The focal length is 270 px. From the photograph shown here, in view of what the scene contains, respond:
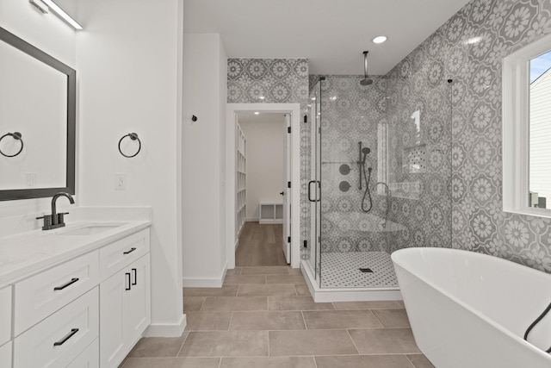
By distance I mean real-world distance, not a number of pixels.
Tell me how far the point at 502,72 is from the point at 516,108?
288 millimetres

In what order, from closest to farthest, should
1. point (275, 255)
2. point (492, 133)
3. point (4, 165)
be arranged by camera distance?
point (4, 165)
point (492, 133)
point (275, 255)

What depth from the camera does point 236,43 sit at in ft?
10.1

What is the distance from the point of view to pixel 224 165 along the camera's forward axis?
3.29 meters

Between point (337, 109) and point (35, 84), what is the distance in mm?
2528

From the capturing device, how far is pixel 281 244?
479 centimetres

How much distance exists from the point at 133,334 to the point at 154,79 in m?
1.75

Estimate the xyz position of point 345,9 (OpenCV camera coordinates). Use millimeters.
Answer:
(638, -1589, 2451)

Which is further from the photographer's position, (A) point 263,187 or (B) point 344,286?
(A) point 263,187

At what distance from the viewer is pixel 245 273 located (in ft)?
10.8

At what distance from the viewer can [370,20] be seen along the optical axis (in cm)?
263

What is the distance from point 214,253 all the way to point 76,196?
4.63 ft

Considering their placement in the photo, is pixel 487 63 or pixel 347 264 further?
pixel 347 264

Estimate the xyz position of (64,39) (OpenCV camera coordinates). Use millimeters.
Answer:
(-1479, -1012, 1886)

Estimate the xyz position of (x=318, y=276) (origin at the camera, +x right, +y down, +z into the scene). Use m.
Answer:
(0.44, 0.93, 2.71)

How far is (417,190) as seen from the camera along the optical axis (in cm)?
280

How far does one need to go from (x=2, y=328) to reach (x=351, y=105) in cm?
304

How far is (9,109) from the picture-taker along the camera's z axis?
4.98 ft

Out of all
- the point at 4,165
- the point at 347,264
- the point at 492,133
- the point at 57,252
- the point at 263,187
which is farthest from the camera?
the point at 263,187

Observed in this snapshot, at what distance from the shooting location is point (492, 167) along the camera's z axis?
212 cm

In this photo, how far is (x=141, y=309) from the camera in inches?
72.3

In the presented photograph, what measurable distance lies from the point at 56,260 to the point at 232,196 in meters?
2.41

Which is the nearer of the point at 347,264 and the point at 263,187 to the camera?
the point at 347,264
